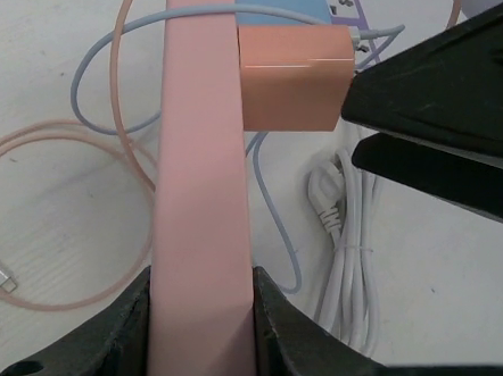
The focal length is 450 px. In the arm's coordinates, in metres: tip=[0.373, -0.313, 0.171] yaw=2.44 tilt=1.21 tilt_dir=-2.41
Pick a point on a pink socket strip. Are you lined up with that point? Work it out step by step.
Pink socket strip: at (197, 141)
Going straight down, the gripper lands at: (208, 273)
Error right in the picture ≈ -0.012 m
Error up in the picture ≈ 0.036 m
Picture right, in the arm's axes = (cos(yaw), sin(yaw)) = (cos(2.44), sin(2.44)) = (-0.764, 0.645)
Picture up, in the arm's axes = (-sin(yaw), cos(yaw)) = (-0.645, -0.764)
Move = error right * picture right + error up * picture up = -0.012 * (-0.764, 0.645) + 0.036 * (-0.645, -0.764) = (-0.014, -0.035) m
New position = tip + move = (0.373, -0.313) + (-0.014, -0.035) = (0.359, -0.348) m
Distance to move = sqrt((-0.014)^2 + (-0.035)^2) = 0.038 m
Lined up (within 0.02 m)? 0.038 >= 0.02, so no
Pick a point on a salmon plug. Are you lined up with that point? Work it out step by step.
Salmon plug: at (294, 77)
Going straight down, the gripper lands at: (208, 273)
Error right in the picture ≈ 0.023 m
Error up in the picture ≈ 0.068 m
Picture right, in the arm's axes = (cos(yaw), sin(yaw)) = (cos(2.44), sin(2.44)) = (-0.764, 0.645)
Picture up, in the arm's axes = (-sin(yaw), cos(yaw)) = (-0.645, -0.764)
Move = error right * picture right + error up * picture up = 0.023 * (-0.764, 0.645) + 0.068 * (-0.645, -0.764) = (-0.061, -0.037) m
New position = tip + move = (0.373, -0.313) + (-0.061, -0.037) = (0.312, -0.350) m
Distance to move = sqrt((-0.061)^2 + (-0.037)^2) = 0.071 m
Lined up (within 0.02 m)? 0.071 >= 0.02, so no
